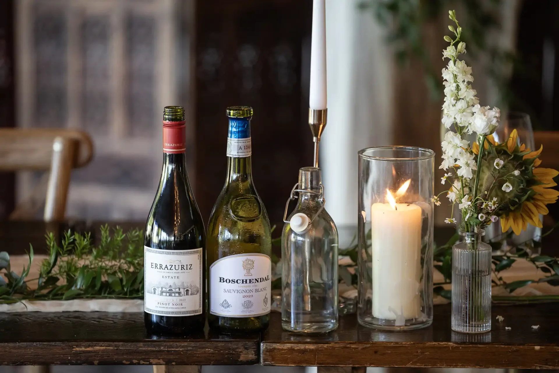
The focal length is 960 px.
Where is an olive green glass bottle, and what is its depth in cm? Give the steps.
Location: (239, 240)
Endpoints: (239, 106), (239, 331)
Size in pixels = 331 − 106 = 225 px
Physical size ≈ 29.3 cm
Distance from the camera = focal length × physical size / size in pixels = 960 × 29.3 / 225 = 125.0 cm
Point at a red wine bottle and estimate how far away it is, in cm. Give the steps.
Location: (174, 242)
Endpoints: (174, 106), (174, 332)
Size in pixels = 332 − 106 = 226 px
Physical size ≈ 29.3 cm
Distance from the camera = focal length × physical size / size in pixels = 960 × 29.3 / 226 = 124.5 cm
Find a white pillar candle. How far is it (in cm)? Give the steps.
Location: (396, 260)
Endpoints: (391, 195), (396, 325)
Size in pixels = √((396 − 391)² + (325 − 195)²) = 130 px
Physical size ≈ 17.1 cm
Distance from the camera = focal length × physical size / size in pixels = 960 × 17.1 / 130 = 126.3 cm
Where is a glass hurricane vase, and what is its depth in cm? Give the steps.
Location: (396, 237)
Endpoints: (394, 329), (396, 146)
Size in pixels = √((396 − 394)² + (329 − 146)²) = 183 px
Physical size ≈ 24.3 cm
Distance from the camera = focal length × physical size / size in pixels = 960 × 24.3 / 183 = 127.5 cm
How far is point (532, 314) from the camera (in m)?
1.349
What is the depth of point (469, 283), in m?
1.253
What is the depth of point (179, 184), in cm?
128.2
